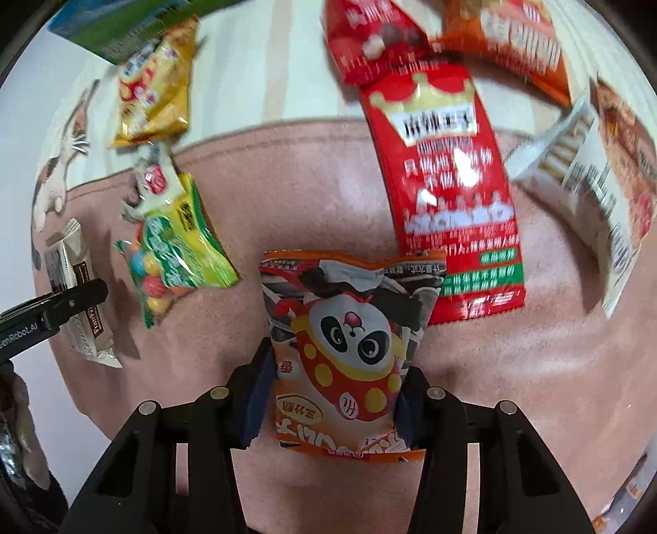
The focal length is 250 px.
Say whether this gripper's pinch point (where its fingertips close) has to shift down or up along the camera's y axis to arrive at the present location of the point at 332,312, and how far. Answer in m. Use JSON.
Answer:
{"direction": "up", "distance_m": 0.025}

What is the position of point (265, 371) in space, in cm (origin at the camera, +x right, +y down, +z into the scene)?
(-2.1, 3.5, 8.8)

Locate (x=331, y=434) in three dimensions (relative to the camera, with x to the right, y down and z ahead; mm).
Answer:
(4, 65, 90)

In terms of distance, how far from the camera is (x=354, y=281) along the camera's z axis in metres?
0.08

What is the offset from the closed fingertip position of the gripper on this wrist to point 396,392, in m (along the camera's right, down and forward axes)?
(0.025, 0.004, -0.050)

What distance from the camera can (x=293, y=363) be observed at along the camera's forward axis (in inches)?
3.61

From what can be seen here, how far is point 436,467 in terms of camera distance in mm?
44

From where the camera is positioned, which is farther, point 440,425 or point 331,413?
point 331,413

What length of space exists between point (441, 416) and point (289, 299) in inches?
2.53

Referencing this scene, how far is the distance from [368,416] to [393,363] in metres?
0.03

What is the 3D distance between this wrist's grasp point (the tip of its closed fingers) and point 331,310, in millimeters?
52

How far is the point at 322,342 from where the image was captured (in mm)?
86

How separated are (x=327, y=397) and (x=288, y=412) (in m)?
0.02

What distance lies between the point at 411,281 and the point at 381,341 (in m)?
0.02

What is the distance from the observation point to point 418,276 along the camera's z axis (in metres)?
0.07

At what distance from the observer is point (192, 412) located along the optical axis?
0.06 m

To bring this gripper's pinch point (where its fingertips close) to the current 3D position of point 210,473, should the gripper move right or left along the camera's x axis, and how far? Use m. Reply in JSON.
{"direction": "left", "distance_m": 0.027}

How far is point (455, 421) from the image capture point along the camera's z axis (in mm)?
57

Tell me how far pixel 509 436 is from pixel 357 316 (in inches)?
2.53

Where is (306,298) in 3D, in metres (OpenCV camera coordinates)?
(-0.005, 0.007, 0.087)

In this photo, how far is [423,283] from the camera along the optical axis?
0.07 meters

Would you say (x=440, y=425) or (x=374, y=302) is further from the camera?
(x=374, y=302)

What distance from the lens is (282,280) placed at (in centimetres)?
8.9

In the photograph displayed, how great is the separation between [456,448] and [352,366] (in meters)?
0.04
